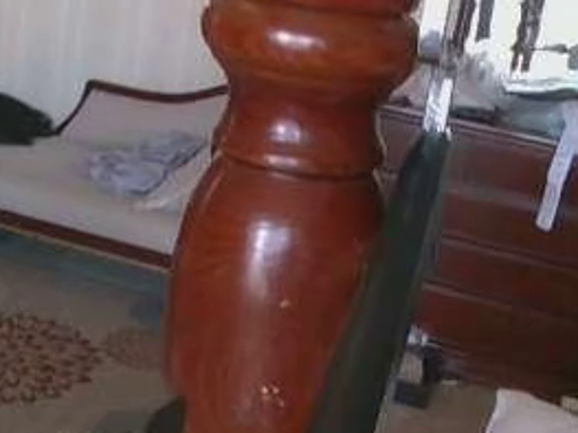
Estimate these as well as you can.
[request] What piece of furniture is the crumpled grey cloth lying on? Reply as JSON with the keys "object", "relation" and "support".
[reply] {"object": "crumpled grey cloth", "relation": "on", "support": "couch"}
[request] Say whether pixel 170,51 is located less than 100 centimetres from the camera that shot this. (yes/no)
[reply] No
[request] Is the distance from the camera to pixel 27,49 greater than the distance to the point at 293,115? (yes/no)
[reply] Yes
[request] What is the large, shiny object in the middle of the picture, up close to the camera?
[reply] a turned wooden post
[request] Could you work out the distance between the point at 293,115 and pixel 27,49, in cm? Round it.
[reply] 369 centimetres
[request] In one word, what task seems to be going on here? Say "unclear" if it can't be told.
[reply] Unclear
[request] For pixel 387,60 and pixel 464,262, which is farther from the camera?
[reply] Pixel 464,262
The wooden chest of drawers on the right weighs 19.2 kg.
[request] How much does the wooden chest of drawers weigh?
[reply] The chest of drawers weighs 19.2 kg.
